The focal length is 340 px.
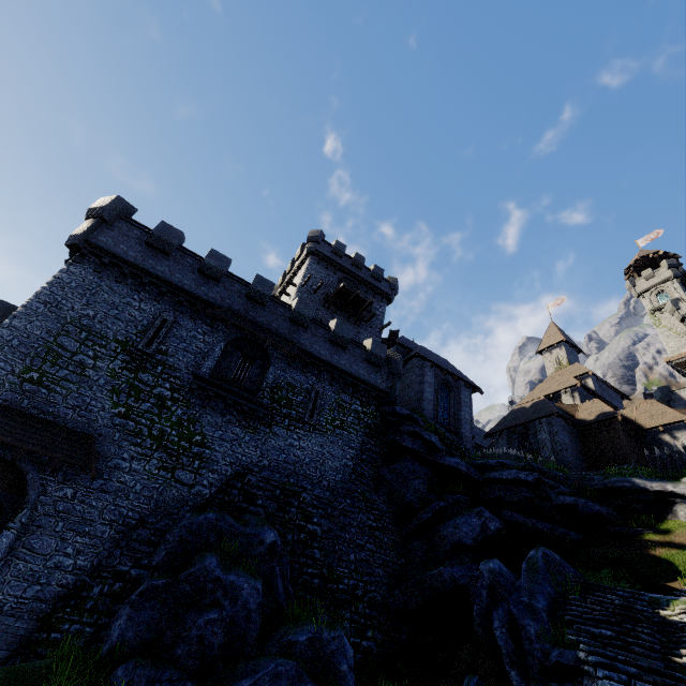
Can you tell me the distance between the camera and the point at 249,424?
17.9m

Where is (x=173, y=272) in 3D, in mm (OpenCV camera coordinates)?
(-9527, -3937, 19234)

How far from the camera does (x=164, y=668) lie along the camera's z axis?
9.41 metres

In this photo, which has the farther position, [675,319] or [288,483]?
[675,319]

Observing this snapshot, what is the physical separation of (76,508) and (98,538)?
4.59 ft

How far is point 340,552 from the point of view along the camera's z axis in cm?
1669

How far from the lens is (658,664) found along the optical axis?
355 inches

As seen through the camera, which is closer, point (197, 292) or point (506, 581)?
point (506, 581)

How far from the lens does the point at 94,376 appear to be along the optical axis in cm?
1530

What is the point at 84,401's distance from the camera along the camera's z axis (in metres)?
14.7

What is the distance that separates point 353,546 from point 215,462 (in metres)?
7.99

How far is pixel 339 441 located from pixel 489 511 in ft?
29.4

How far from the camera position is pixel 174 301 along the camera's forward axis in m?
18.9

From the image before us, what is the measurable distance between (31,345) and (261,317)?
1052cm

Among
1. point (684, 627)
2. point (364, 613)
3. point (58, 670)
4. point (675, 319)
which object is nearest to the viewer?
point (58, 670)

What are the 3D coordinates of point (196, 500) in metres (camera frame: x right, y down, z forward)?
(-6.46, 6.94, 15.15)

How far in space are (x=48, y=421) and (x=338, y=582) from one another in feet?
46.5

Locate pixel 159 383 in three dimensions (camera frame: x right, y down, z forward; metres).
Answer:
(-8.88, 1.94, 16.56)

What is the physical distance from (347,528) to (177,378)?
11.5m

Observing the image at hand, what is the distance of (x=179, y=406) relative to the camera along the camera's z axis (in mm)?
16547

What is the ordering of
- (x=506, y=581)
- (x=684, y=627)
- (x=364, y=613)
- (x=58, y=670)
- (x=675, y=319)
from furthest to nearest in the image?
(x=675, y=319) → (x=364, y=613) → (x=506, y=581) → (x=684, y=627) → (x=58, y=670)

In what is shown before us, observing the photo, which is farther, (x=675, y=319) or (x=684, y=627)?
(x=675, y=319)

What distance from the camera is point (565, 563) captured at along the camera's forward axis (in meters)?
14.9
